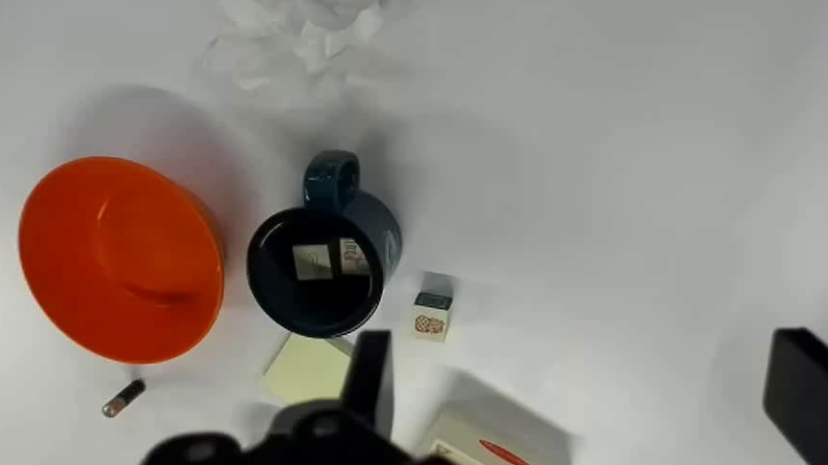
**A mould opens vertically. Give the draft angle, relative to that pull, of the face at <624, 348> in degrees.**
90 degrees.

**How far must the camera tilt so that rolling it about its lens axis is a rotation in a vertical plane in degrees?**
69 degrees.

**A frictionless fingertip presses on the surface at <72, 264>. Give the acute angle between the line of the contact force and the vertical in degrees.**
61 degrees.

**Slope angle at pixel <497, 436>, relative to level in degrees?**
85 degrees.

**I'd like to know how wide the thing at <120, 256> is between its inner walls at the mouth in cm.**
15.9cm.

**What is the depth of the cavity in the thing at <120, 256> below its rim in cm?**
5.2cm.

